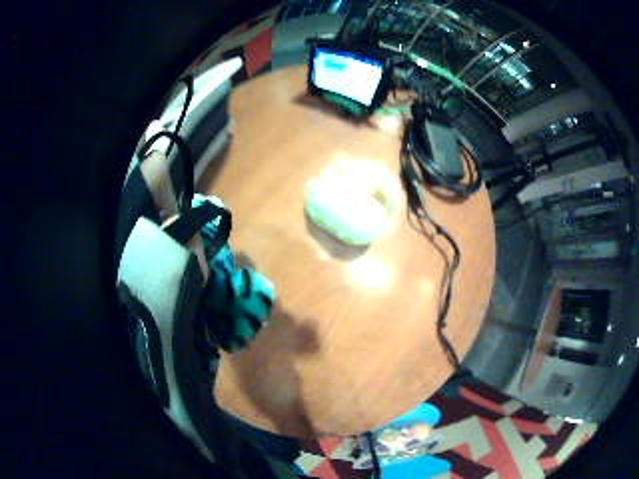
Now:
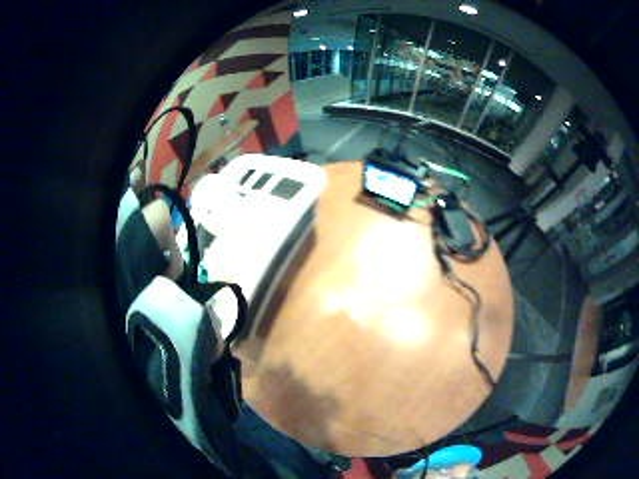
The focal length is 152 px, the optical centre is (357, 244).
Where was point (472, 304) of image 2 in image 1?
[446, 258]
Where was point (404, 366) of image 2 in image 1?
[347, 335]
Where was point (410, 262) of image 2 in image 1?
[365, 184]
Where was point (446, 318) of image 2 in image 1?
[411, 271]
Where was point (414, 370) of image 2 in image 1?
[361, 341]
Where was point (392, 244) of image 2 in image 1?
[340, 156]
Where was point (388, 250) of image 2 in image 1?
[333, 164]
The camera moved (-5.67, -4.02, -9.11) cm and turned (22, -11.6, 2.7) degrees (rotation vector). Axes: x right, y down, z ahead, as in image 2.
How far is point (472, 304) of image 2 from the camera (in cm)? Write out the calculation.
Match in image 1: (446, 258)
Lens distortion: too large to triangulate
Depth ≈ 25.0 cm
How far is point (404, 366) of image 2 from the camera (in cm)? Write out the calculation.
Match in image 1: (347, 335)
Lens distortion: too large to triangulate
Depth ≈ 20.4 cm
